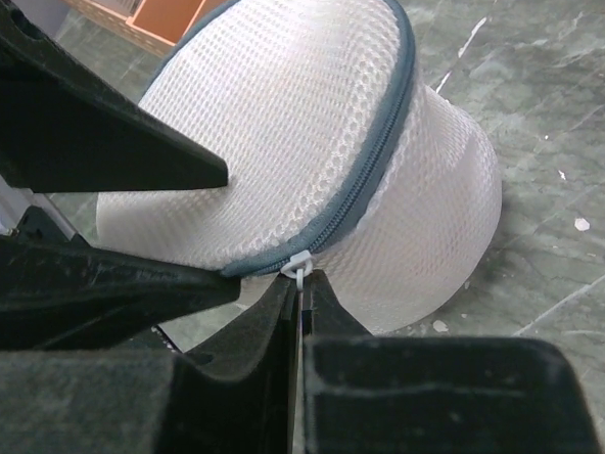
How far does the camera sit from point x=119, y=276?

about 11.6cm

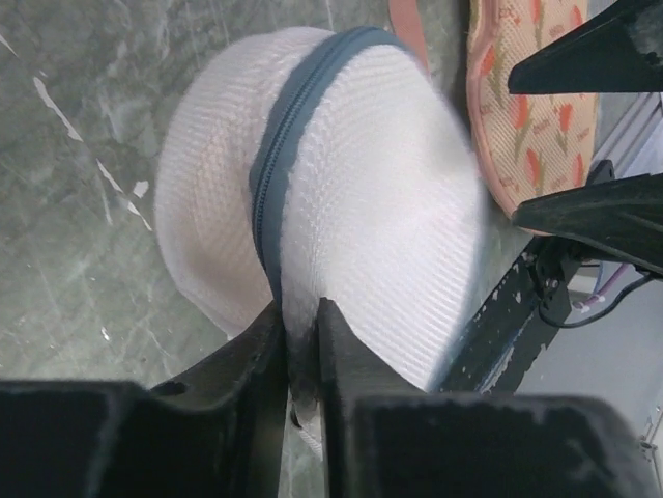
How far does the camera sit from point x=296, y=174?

about 13.2cm

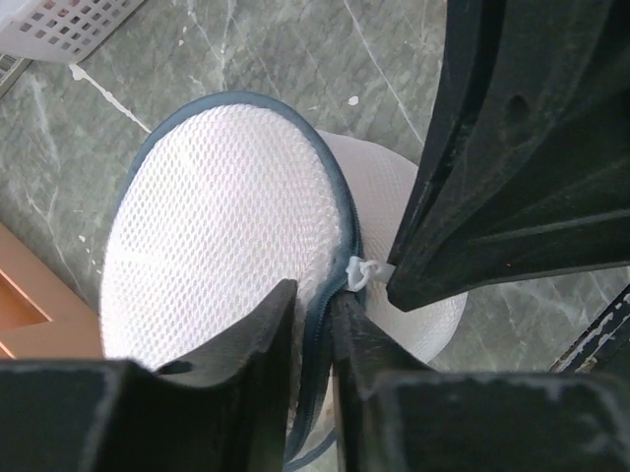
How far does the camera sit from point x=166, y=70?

about 33.6cm

